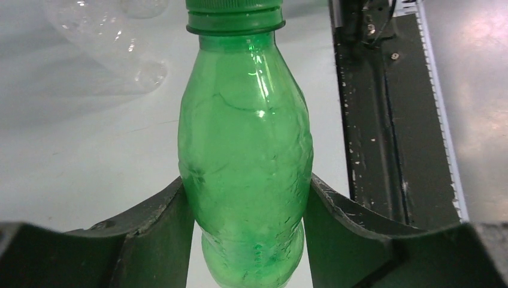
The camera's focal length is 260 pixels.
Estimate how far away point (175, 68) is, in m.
0.431
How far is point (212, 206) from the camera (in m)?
0.100
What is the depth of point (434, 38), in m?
0.373
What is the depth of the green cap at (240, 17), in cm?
8.1
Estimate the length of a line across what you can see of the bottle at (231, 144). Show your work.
Actual size ≈ 5.2 cm
Edge pixels: (178, 144), (311, 144)
Size in the image = 311 − 178 = 133 px
